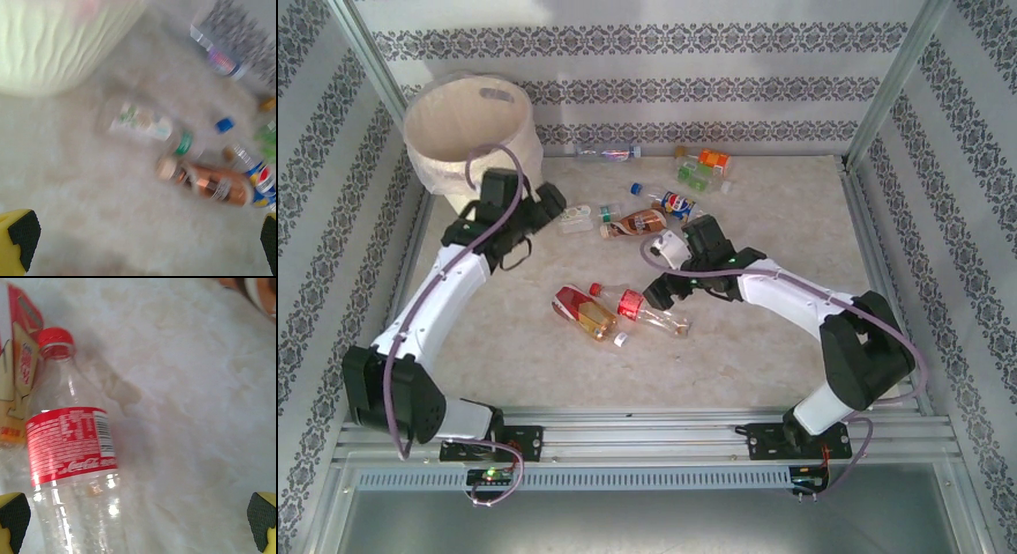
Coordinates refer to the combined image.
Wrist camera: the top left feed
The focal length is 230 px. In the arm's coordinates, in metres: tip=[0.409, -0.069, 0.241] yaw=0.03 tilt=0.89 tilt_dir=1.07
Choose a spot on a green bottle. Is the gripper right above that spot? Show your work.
Green bottle: at (272, 138)
Going straight down, the gripper lands at: (53, 209)
Error right in the image ≈ 0.396 m
Error up in the image ≈ 0.140 m
Image right, in the arm's axes = (cos(yaw), sin(yaw)) = (cos(0.03), sin(0.03)) = (1.000, 0.030)
Image up, in the arm's axes = (-sin(yaw), cos(yaw)) = (-0.030, 1.000)
Move = error right × image right + error up × image up = 0.396 × (1.000, 0.030) + 0.140 × (-0.030, 1.000) = (0.392, 0.152) m
New position = tip + move = (0.409, -0.069) + (0.392, 0.152) = (0.801, 0.083) m
Distance to move = √(0.392² + 0.152²) = 0.420 m
Lined up (within 0.02 m)? 0.420 ≥ 0.02, so no
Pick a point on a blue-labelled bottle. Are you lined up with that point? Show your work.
Blue-labelled bottle: at (264, 181)
Going straight down, the gripper lands at: (53, 209)
Error right in the image ≈ 0.333 m
Error up in the image ≈ 0.048 m
Image right, in the arm's axes = (cos(yaw), sin(yaw)) = (cos(0.03), sin(0.03)) = (1.000, 0.030)
Image up, in the arm's axes = (-sin(yaw), cos(yaw)) = (-0.030, 1.000)
Move = error right × image right + error up × image up = 0.333 × (1.000, 0.030) + 0.048 × (-0.030, 1.000) = (0.332, 0.058) m
New position = tip + move = (0.409, -0.069) + (0.332, 0.058) = (0.741, -0.011) m
Distance to move = √(0.332² + 0.058²) = 0.337 m
Lined up (within 0.02 m)? 0.337 ≥ 0.02, so no
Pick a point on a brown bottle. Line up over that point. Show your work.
Brown bottle: at (212, 184)
Going straight down, the gripper lands at: (53, 209)
Error right in the image ≈ 0.214 m
Error up in the image ≈ 0.038 m
Image right, in the arm's axes = (cos(yaw), sin(yaw)) = (cos(0.03), sin(0.03)) = (1.000, 0.030)
Image up, in the arm's axes = (-sin(yaw), cos(yaw)) = (-0.030, 1.000)
Move = error right × image right + error up × image up = 0.214 × (1.000, 0.030) + 0.038 × (-0.030, 1.000) = (0.213, 0.044) m
New position = tip + move = (0.409, -0.069) + (0.213, 0.044) = (0.622, -0.025) m
Distance to move = √(0.213² + 0.044²) = 0.217 m
Lined up before the move (within 0.02 m)? 0.217 ≥ 0.02, so no
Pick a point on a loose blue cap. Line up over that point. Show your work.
Loose blue cap: at (225, 123)
Going straight down, the gripper lands at: (53, 209)
Error right in the image ≈ 0.262 m
Error up in the image ≈ 0.146 m
Image right, in the arm's axes = (cos(yaw), sin(yaw)) = (cos(0.03), sin(0.03)) = (1.000, 0.030)
Image up, in the arm's axes = (-sin(yaw), cos(yaw)) = (-0.030, 1.000)
Move = error right × image right + error up × image up = 0.262 × (1.000, 0.030) + 0.146 × (-0.030, 1.000) = (0.258, 0.154) m
New position = tip + move = (0.409, -0.069) + (0.258, 0.154) = (0.667, 0.085) m
Distance to move = √(0.258² + 0.154²) = 0.300 m
Lined up before the move (within 0.02 m)? 0.300 ≥ 0.02, so no
